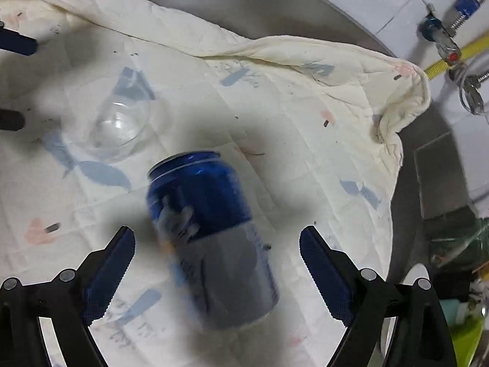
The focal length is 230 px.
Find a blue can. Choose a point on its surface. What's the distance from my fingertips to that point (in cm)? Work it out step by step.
Where the fingertips would meet: at (217, 230), depth ~ 12.9 cm
Blue can: at (198, 208), depth ~ 11.9 cm
Ahead = object depth - fingertip depth = 11.9 - 12.9 = -1.0 cm
Right of the fingertips ~ -1.0 cm
Down from the fingertips ~ -1.5 cm
Straight-line distance = sqrt(ahead**2 + right**2 + down**2) = sqrt((-1.0)**2 + (-1.0)**2 + (-1.5)**2) = 2.1 cm
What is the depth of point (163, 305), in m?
0.148
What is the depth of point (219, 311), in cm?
10.6
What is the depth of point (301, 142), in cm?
24.3
